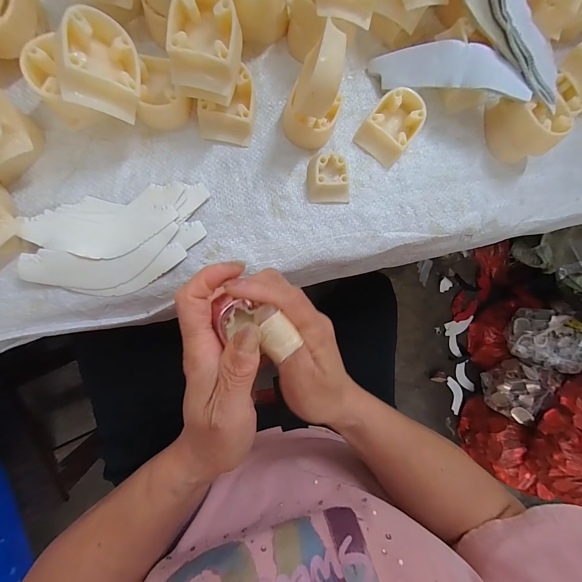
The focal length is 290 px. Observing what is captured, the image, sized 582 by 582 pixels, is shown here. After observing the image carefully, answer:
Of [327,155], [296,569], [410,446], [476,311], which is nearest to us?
[296,569]

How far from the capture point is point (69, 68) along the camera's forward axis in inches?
7.25

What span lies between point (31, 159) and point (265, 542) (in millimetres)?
337

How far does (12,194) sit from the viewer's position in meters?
0.230

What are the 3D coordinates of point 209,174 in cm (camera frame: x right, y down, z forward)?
(-7.2, -10.3, 25.5)

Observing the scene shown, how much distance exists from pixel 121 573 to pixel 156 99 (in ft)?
1.150

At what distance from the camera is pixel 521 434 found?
897 millimetres

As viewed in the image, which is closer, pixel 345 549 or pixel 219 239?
pixel 345 549

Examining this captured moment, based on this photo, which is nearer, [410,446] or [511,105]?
[410,446]

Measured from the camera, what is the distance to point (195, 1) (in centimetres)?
19.8

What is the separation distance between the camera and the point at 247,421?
16.0 centimetres

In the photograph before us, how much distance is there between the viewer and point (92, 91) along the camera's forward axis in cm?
19.8

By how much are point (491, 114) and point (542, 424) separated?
0.987 meters

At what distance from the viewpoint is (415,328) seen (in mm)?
1043

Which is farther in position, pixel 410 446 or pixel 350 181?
pixel 350 181

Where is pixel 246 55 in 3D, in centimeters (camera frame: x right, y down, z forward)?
(-4.1, -21.8, 26.6)

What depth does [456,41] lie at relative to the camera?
0.250 m

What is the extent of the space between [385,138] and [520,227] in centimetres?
17.6

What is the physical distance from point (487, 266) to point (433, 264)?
20.0 cm

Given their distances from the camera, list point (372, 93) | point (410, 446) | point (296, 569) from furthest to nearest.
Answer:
point (372, 93) → point (410, 446) → point (296, 569)

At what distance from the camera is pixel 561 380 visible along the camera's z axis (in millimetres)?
879

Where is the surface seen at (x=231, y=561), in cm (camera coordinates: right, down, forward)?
(-3.7, 16.8, 17.8)

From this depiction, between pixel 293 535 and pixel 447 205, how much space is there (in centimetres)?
30.6
